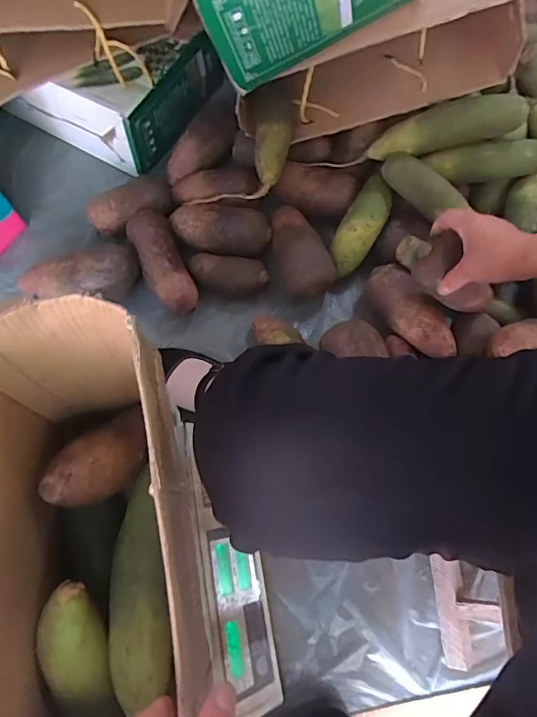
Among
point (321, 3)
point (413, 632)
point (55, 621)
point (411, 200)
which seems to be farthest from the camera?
point (411, 200)

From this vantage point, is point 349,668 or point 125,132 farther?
point 125,132

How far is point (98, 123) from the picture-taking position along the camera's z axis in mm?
720

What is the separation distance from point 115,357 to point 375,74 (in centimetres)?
63.7

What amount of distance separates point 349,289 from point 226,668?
0.542 m

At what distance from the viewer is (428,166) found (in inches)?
26.75

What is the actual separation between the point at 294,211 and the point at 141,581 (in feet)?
1.877

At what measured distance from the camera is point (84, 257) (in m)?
0.654

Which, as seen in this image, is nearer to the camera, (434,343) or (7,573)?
(7,573)

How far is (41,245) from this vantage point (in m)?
0.738

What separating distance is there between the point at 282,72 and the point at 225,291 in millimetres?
305

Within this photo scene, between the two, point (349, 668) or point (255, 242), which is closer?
point (349, 668)

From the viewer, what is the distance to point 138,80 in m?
0.704

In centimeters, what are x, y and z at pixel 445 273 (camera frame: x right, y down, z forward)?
(21.7, -10.5, 56.1)

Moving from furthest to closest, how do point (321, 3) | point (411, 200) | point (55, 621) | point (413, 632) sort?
point (411, 200)
point (413, 632)
point (321, 3)
point (55, 621)

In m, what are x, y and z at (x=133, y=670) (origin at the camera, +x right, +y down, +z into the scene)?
(-0.107, 0.247, 0.362)

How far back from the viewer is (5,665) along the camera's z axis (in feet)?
1.113

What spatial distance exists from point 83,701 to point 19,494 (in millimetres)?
178

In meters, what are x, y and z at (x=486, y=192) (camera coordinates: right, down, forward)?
(0.340, -0.259, 0.712)

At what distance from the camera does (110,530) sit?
48.4cm

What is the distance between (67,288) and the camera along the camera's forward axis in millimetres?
659

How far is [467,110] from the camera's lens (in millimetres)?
641

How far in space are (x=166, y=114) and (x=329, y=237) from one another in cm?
34.0
